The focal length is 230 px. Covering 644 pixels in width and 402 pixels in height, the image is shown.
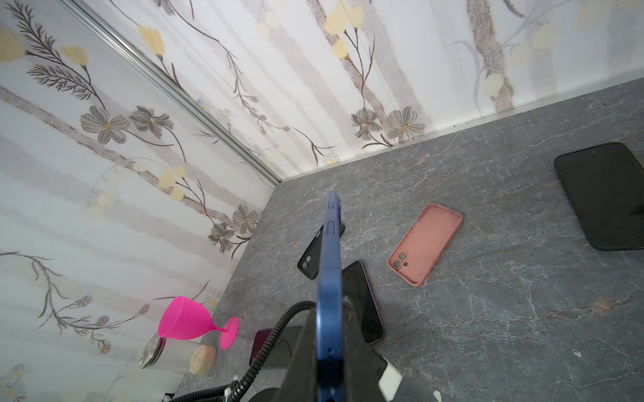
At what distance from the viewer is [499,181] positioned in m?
0.406

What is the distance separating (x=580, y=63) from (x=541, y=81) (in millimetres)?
54

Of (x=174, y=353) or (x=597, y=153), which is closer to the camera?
(x=597, y=153)

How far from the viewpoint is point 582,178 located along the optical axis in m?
0.328

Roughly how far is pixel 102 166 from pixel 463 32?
3.003 ft

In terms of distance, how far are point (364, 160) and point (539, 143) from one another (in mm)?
391

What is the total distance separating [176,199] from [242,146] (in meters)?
0.295

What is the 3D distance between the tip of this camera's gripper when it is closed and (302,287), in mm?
496

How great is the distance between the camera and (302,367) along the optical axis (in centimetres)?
6.4

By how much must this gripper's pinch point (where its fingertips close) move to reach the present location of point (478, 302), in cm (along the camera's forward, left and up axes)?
(23.5, -21.4, -9.9)

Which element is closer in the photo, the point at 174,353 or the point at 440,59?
the point at 440,59

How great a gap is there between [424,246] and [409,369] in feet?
0.604

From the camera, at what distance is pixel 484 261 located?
35.3 centimetres

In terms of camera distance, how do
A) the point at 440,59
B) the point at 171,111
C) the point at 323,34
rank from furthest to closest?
the point at 171,111
the point at 323,34
the point at 440,59

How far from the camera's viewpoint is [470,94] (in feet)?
1.665

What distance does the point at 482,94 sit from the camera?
497mm

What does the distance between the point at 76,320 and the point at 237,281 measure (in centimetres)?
36.6

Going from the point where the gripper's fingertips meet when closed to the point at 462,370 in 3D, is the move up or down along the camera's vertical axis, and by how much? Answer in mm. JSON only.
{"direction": "down", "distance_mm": 169}

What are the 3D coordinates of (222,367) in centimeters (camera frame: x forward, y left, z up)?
(57.3, 27.2, -41.4)

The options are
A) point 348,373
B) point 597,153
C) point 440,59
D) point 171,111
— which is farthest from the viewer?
point 171,111

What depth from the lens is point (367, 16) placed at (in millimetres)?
460

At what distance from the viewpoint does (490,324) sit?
12.12 inches

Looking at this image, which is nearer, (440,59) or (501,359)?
(501,359)

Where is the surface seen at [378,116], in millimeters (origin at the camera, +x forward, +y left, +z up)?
(625, -132, 195)

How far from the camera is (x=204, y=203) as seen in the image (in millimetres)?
798

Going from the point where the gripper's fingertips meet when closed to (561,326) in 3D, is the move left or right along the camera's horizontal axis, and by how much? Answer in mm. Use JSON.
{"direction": "right", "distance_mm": 273}

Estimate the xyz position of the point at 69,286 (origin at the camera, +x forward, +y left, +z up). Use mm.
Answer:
(547, 628, -212)
